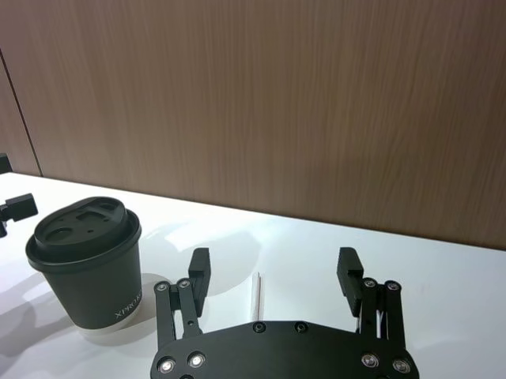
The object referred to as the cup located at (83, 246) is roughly 11.4 cm long.
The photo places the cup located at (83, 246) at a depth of 23.3 cm.
